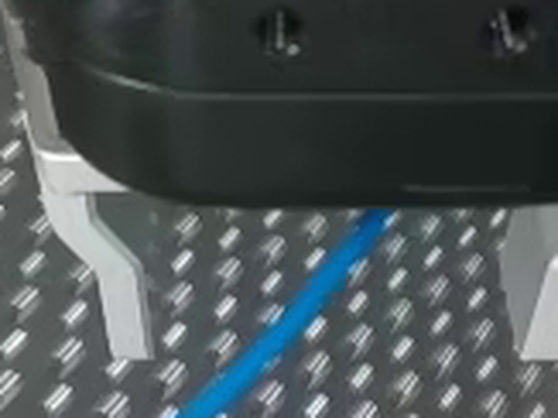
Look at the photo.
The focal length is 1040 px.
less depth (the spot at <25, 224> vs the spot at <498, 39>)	spot at <498, 39>
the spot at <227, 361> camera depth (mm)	287
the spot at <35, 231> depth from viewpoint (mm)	295
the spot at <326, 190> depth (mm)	93
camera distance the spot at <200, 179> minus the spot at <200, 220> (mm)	-230
